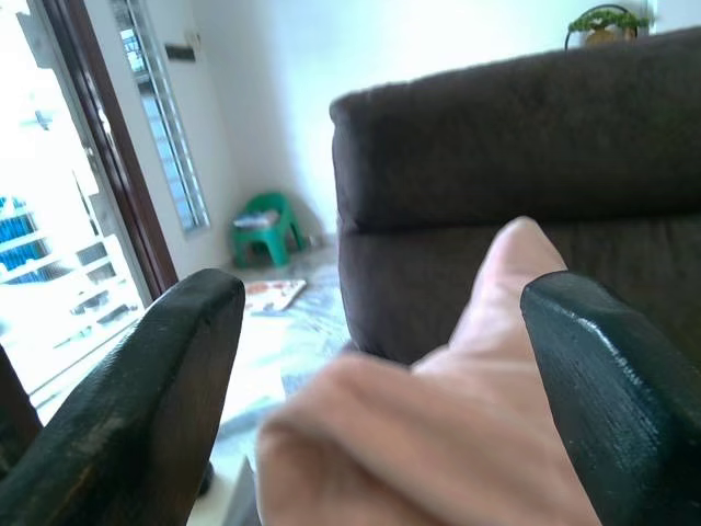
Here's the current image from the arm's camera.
Operator: How far from the camera would you say the pillow at (439, 426) is? Reply in plain English.
Robot: The distance between the lens and the pillow at (439, 426) is 18.7cm.
Operator: As seen in the photo, which lies farther from the camera: the point at (610, 454) or the point at (473, 488)? Reply in plain English.
Robot: In terms of distance to the camera, between the point at (610, 454) and the point at (473, 488) the larger belongs to the point at (473, 488).
Operator: Need depth of the point at (520, 365) from the camera. Reply in plain English.
Robot: Relative to the camera, the point at (520, 365) sits at a depth of 25.3cm.
Operator: How far off is the point at (323, 410) from whoever took this picture? Reply in plain English.
Robot: In this image, the depth of the point at (323, 410) is roughly 18.4cm.
Operator: Which is nearer to the camera, would you say: the point at (625, 486) or the point at (501, 403)? Reply in plain English.
Robot: Between the point at (625, 486) and the point at (501, 403), the one that comes first in depth is the point at (625, 486).
Operator: The point at (217, 361) — depth? Reply in plain English.
Robot: The depth at the point at (217, 361) is 8.1cm.
Operator: What is the distance between the point at (217, 361) and the point at (473, 488), measured point to point? Reply in plain English.
Robot: distance from the point at (217, 361) to the point at (473, 488) is roughly 13.8cm
Operator: Based on this photo, what's the distance between the point at (520, 365) and the pillow at (439, 426)? Reply in plain English.
Robot: Measured point to point, the point at (520, 365) and the pillow at (439, 426) are 9.0cm apart.
